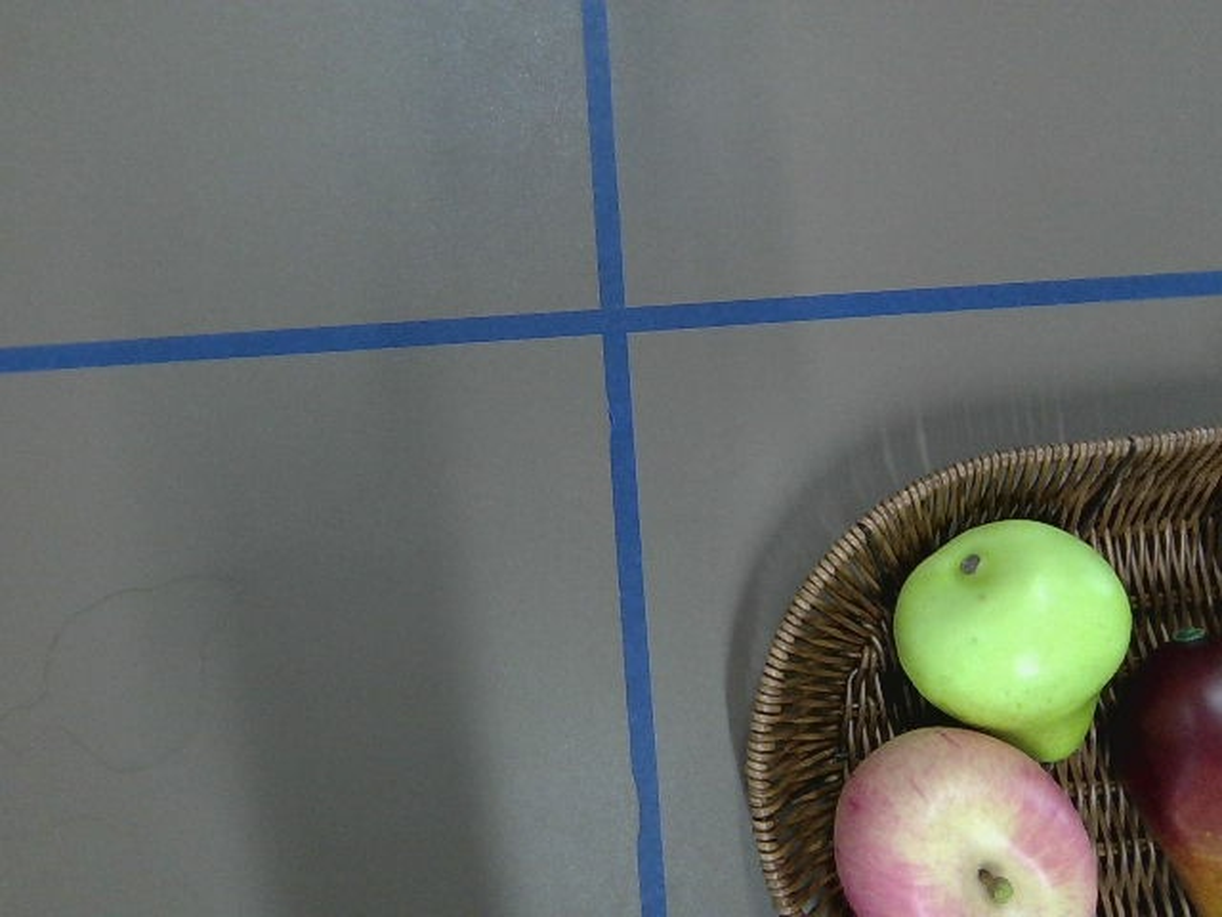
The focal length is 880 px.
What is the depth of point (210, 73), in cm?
34.9
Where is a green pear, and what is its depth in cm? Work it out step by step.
Pixel: (1012, 633)
Opposite edges: (963, 722), (1058, 530)
Size in the image = sqrt((1058 - 963)^2 + (722 - 530)^2) = 214 px
True size: about 7.3 cm
Depth = focal length * true size / size in the image = 880 * 7.3 / 214 = 30.0 cm
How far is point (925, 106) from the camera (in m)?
0.361
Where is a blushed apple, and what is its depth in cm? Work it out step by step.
Pixel: (965, 831)
Opposite edges: (835, 823), (1081, 823)
Size in the image = 1081 - 835 = 246 px
True size: about 7.7 cm
Depth = focal length * true size / size in the image = 880 * 7.7 / 246 = 27.5 cm
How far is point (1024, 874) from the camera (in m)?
0.271
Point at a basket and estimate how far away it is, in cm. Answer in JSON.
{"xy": [793, 747], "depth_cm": 32.4}
